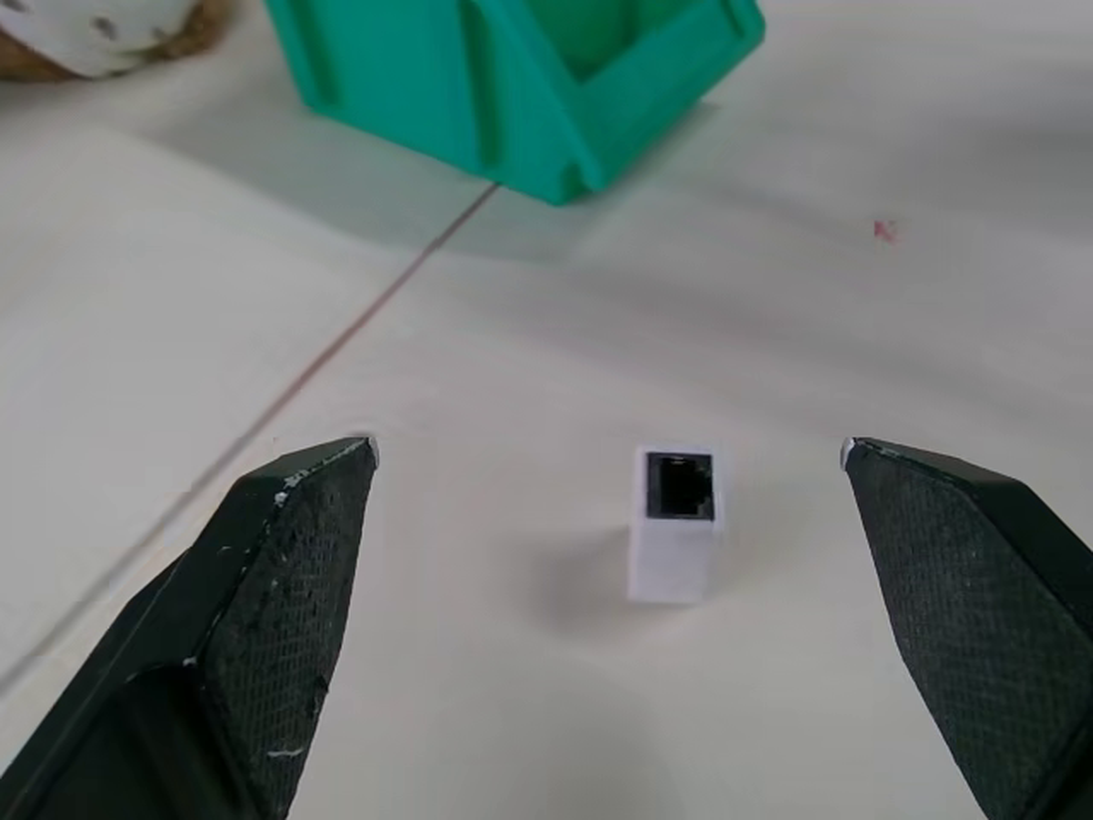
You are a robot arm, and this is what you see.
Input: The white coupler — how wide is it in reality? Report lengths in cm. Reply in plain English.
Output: I'd put it at 1.7 centimetres.
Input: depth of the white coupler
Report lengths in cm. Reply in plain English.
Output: Depth: 12.5 centimetres.
